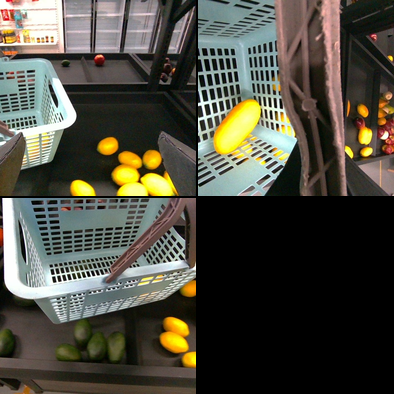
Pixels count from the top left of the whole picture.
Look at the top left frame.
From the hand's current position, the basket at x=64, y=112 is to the left.
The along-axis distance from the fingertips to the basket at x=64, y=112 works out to 21 cm.
